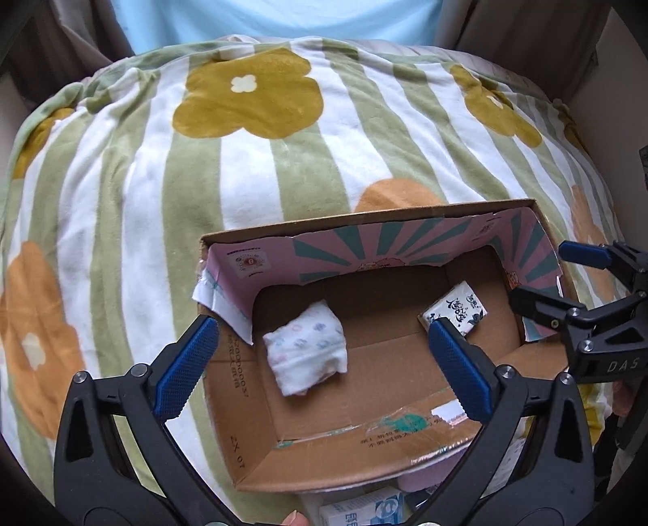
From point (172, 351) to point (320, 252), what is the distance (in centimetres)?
12.3

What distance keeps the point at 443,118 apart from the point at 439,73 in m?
0.179

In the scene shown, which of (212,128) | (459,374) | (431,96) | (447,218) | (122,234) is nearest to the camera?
(459,374)

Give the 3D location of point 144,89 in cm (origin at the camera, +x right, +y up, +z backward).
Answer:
(-31.1, 28.3, -28.2)

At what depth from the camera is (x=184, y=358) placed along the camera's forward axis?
0.075 m

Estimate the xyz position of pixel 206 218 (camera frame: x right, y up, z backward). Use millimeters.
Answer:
(-114, 31, -226)

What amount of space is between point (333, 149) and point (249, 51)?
29.1cm

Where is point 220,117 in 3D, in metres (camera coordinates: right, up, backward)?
(-0.133, 0.174, -0.274)

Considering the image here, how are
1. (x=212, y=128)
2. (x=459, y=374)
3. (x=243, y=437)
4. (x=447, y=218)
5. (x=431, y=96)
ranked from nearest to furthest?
1. (x=459, y=374)
2. (x=243, y=437)
3. (x=447, y=218)
4. (x=212, y=128)
5. (x=431, y=96)

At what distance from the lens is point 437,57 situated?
0.428 meters

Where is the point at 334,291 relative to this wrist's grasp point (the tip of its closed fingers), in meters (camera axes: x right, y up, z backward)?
(0.012, -0.003, -0.092)

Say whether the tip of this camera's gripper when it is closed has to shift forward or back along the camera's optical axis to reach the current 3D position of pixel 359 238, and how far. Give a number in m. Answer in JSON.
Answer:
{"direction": "forward", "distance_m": 0.041}

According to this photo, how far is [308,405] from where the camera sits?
7.42 inches

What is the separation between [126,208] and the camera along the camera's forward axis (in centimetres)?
21.4

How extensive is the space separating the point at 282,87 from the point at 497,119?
1.384ft

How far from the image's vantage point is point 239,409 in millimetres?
134

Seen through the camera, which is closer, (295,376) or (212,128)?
(295,376)

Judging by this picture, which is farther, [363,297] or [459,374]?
[363,297]

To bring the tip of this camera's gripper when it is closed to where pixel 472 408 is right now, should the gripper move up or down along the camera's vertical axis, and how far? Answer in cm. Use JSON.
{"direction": "down", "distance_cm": 1.9}

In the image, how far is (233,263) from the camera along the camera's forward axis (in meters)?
0.169

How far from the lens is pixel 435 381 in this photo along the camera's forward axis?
0.653ft

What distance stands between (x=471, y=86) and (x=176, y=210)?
2.007ft

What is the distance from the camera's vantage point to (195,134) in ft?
0.853

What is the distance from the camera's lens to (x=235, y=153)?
0.839ft

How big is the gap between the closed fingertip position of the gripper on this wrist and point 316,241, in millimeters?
54

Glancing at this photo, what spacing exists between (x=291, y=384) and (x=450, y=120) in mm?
430

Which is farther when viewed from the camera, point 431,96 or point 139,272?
point 431,96
